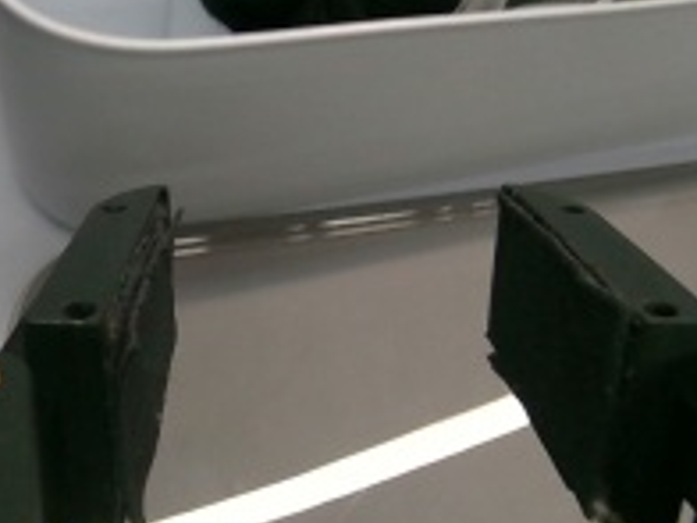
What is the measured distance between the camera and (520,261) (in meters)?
0.097

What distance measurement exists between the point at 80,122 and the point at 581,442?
0.133 metres

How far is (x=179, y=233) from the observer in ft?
0.721

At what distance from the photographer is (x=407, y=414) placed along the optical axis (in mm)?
212

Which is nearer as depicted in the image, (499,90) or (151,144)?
(151,144)

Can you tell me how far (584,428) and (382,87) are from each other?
0.435 ft

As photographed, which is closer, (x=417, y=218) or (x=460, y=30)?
(x=460, y=30)

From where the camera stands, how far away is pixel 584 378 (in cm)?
8.4

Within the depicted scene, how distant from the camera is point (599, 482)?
0.272 feet

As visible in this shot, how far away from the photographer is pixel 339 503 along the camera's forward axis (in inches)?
7.58

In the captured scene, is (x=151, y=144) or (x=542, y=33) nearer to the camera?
(x=151, y=144)

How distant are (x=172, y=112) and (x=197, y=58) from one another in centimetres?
1.8

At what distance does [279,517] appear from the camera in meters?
0.186

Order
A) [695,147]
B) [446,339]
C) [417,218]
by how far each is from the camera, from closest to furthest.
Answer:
[446,339] → [417,218] → [695,147]

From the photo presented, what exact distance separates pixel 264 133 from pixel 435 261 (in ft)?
0.247

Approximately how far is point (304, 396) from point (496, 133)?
10.4cm

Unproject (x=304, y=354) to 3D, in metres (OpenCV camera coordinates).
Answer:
(-0.013, 0.025, 0.214)

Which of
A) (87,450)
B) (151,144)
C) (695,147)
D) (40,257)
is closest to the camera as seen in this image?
(87,450)

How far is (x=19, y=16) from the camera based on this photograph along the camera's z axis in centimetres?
15.0

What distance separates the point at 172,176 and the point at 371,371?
0.076m

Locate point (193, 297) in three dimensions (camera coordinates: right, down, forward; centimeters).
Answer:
(-4.4, 1.0, 21.4)

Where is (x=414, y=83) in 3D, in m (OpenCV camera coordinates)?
(0.017, -0.047, 0.204)

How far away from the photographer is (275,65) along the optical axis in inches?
6.94
